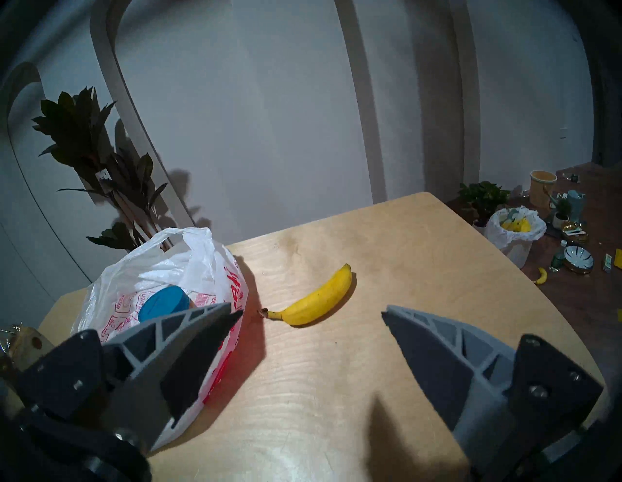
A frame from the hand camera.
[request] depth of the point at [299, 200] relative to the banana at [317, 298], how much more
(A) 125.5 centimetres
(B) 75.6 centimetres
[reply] A
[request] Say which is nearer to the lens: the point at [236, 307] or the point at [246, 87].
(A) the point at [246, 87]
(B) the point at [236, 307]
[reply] B
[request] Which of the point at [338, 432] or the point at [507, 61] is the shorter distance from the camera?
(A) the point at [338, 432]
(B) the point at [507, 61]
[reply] A
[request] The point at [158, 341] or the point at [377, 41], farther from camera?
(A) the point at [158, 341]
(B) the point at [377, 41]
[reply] B
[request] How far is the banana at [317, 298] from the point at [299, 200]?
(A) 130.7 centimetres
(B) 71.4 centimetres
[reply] A
